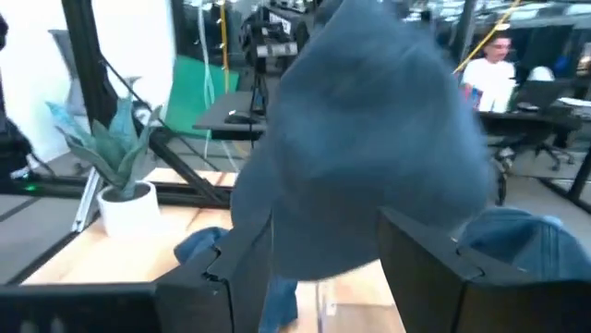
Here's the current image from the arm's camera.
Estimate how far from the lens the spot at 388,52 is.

About 15 cm.

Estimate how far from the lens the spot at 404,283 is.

About 8 cm.

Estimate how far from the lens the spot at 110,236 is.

About 56 cm.

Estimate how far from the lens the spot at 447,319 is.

About 6 cm.

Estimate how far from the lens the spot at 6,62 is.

About 247 cm.

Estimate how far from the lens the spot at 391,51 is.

About 15 cm.

